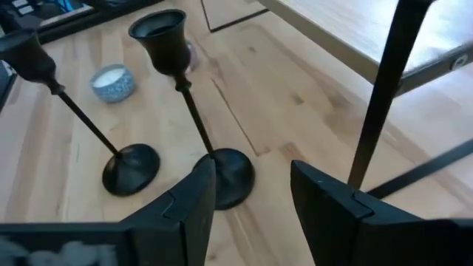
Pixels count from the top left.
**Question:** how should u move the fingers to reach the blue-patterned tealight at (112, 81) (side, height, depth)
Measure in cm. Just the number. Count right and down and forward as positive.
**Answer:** [-19.2, -0.1, 26.3]

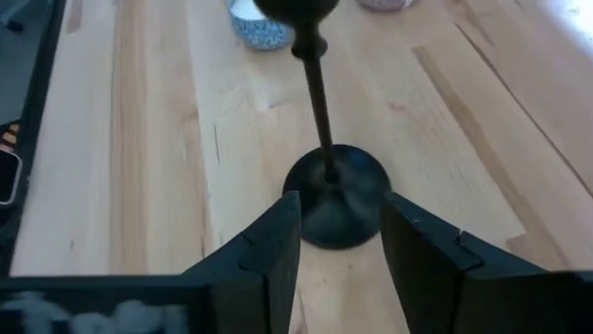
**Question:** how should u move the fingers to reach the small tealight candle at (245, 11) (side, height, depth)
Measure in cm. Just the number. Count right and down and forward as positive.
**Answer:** [-6.7, -7.2, 18.7]

